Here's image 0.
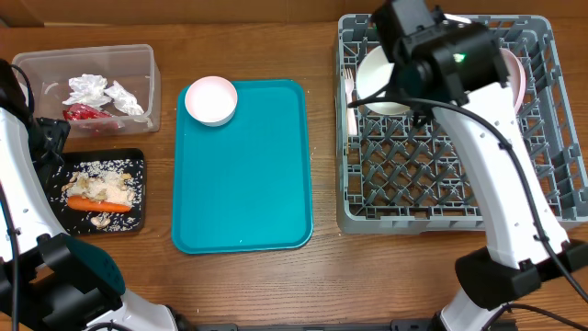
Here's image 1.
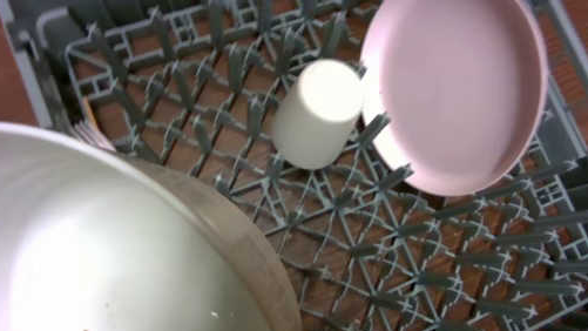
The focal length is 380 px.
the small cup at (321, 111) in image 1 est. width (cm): 6.4
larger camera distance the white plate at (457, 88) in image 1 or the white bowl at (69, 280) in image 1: white plate
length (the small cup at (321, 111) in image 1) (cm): 10.4
